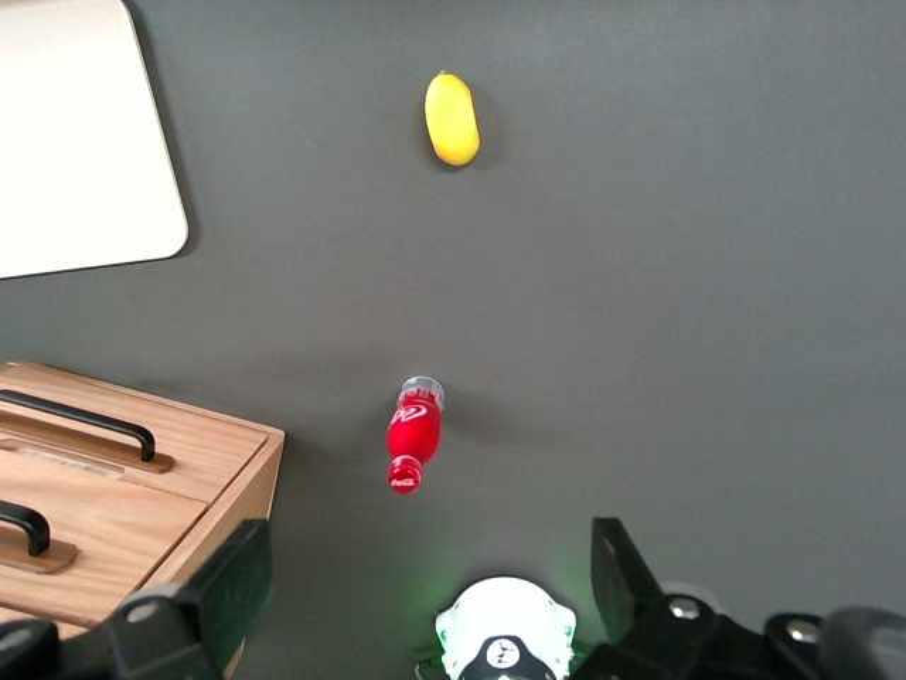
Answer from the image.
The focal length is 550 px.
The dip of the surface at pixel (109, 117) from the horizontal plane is 1°.
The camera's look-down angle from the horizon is 73°.
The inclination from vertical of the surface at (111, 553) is 2°.
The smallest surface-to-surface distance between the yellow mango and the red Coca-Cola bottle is 23.8 cm.
